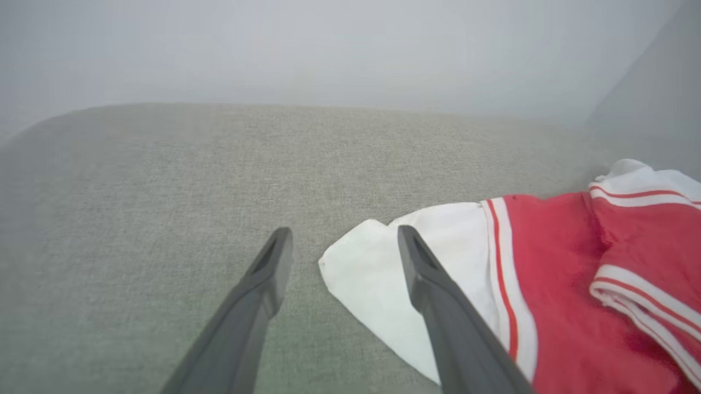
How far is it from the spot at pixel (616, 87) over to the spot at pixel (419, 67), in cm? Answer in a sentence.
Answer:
The actual distance between the spot at pixel (616, 87) and the spot at pixel (419, 67) is close to 48.6 centimeters.
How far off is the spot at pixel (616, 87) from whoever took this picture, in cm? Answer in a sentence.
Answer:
From the lens, the spot at pixel (616, 87) is about 58.6 centimeters away.
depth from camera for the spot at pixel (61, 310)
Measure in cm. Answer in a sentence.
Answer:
Measured from the camera, the spot at pixel (61, 310) is 15.1 centimeters away.
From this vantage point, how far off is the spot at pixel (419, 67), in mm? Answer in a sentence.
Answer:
The camera sees the spot at pixel (419, 67) at a depth of 486 millimeters.
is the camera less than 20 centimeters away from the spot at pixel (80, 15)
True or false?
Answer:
False.
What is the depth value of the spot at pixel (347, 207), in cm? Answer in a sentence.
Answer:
The spot at pixel (347, 207) has a depth from the camera of 21.5 centimeters.
